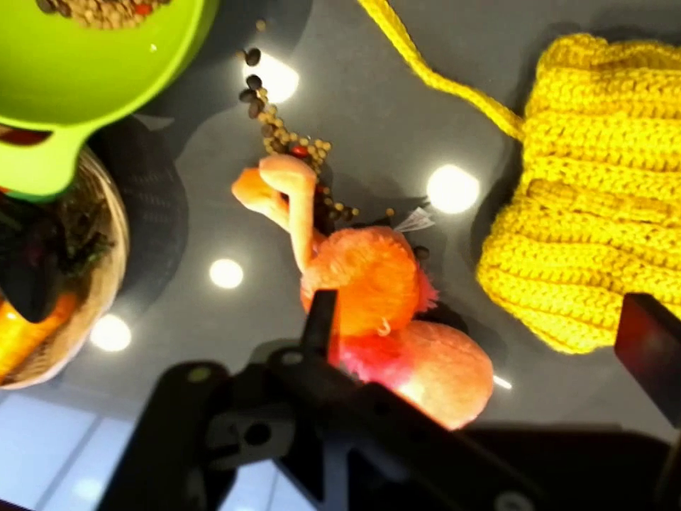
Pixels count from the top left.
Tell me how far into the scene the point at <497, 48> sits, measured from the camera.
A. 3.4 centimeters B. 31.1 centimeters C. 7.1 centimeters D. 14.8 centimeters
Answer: B.
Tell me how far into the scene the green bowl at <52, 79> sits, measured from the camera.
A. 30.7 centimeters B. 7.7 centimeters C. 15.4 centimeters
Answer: A.
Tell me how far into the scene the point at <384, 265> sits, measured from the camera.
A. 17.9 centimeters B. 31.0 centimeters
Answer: B.
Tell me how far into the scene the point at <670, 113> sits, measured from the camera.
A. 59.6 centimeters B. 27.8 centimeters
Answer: B.
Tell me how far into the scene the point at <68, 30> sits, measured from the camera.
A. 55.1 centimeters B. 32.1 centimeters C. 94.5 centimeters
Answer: B.
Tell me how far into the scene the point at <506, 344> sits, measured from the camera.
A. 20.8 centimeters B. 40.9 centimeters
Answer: B.
